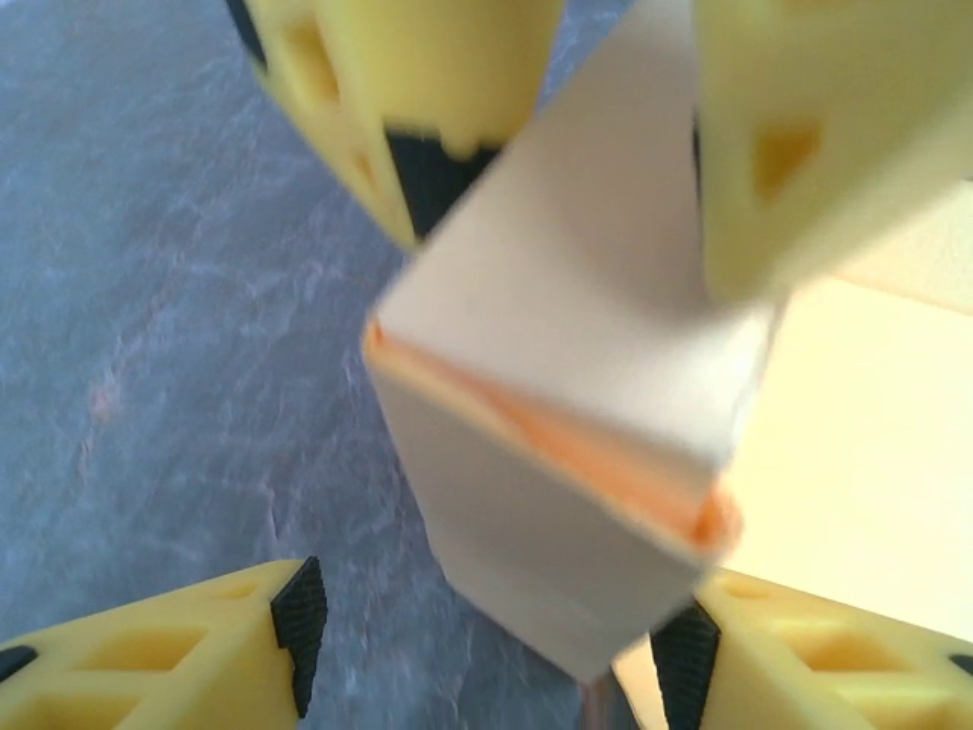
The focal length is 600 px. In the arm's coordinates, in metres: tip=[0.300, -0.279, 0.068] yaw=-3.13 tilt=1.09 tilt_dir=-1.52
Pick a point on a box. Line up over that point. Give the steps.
Box: at (563, 458)
Going straight down, the gripper lands at: (486, 587)
Offset right in the image ≈ 0.012 m
Offset up in the image ≈ -0.001 m
Image right, in the arm's axes = (cos(yaw), sin(yaw)) = (cos(-3.13), sin(-3.13)) = (-1.000, -0.012)
Image up, in the arm's axes = (-sin(yaw), cos(yaw)) = (0.012, -1.000)
Move = offset right × image right + offset up × image up = 0.012 × (-1.000, -0.012) + (-0.001) × (0.012, -1.000) = (-0.012, 0.001) m
Target = tip + move = (0.300, -0.279) + (-0.012, 0.001) = (0.288, -0.278) m
Distance to move = √((-0.012)² + 0.001²) = 0.012 m
Lined up already (within 0.02 m)? 0.012 < 0.02, so yes
